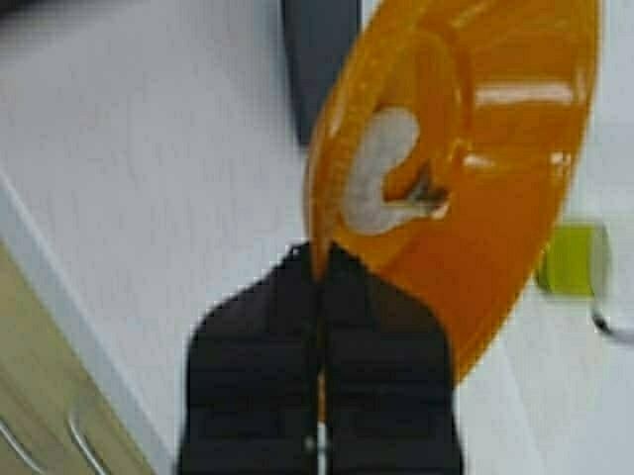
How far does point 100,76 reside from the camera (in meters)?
0.25

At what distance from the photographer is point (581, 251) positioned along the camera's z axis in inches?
23.63
